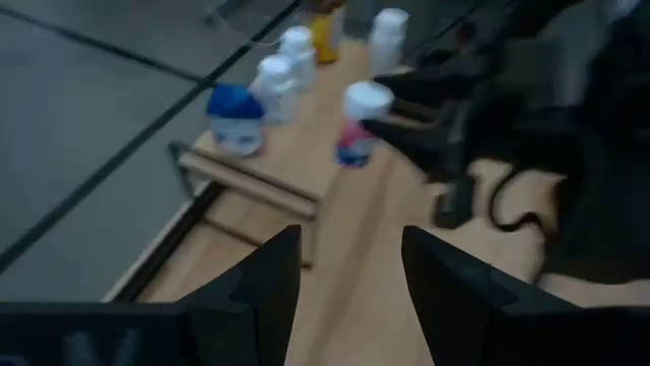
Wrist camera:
1. If the camera's view of one object were obstructed by the other after lining them up, which would be doing the obstructing, the round cap at 369,96 or the white-capped bottle at 271,87?
The round cap.
2. Imagine looking back at the camera from the far side of the scene. Would the round cap at 369,96 be on your left or right compared to the white-capped bottle at 271,87?
Left.
3. Once the image is turned upside down by a half-turn rotation, is the white-capped bottle at 271,87 on the left or right of the round cap at 369,96?
Right.
